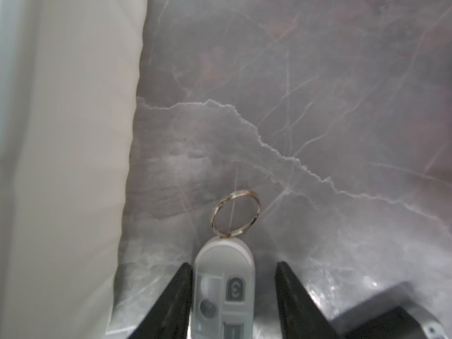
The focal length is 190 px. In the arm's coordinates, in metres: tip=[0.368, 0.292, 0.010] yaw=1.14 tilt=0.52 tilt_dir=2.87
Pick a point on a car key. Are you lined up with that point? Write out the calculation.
Car key: pixel (224, 293)
Spot straight below the gripper: (227, 273)
Gap right in the image ≈ 0.000 m
Gap up in the image ≈ 0.000 m
Image right, in the arm's axes = (cos(yaw), sin(yaw)) = (cos(1.14), sin(1.14)) = (0.418, 0.909)
Image up, in the arm's axes = (-sin(yaw), cos(yaw)) = (-0.909, 0.418)
Move = gap right * image right + gap up * image up = 0.000 * (0.418, 0.909) + 0.000 * (-0.909, 0.418) = (0.000, 0.000) m
Goal = tip + move = (0.368, 0.292) + (0.000, 0.000) = (0.368, 0.292) m
Distance to move = sqrt(0.000^2 + 0.000^2) = 0.000 m
Lined up (within 0.02 m)? 0.000 < 0.02, so yes
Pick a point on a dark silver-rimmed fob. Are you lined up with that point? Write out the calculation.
Dark silver-rimmed fob: pixel (389, 322)
Spot straight below the gripper: (227, 273)
Gap right in the image ≈ 0.072 m
Gap up in the image ≈ -0.014 m
Image right, in the arm's axes = (cos(yaw), sin(yaw)) = (cos(1.14), sin(1.14)) = (0.418, 0.909)
Image up, in the arm's axes = (-sin(yaw), cos(yaw)) = (-0.909, 0.418)
Move = gap right * image right + gap up * image up = 0.072 * (0.418, 0.909) + (-0.014) * (-0.909, 0.418) = (0.043, 0.060) m
Goal = tip + move = (0.368, 0.292) + (0.043, 0.060) = (0.411, 0.352) m
Distance to move = sqrt(0.043^2 + 0.060^2) = 0.074 m
Lined up (within 0.02 m)? 0.074 >= 0.02, so no
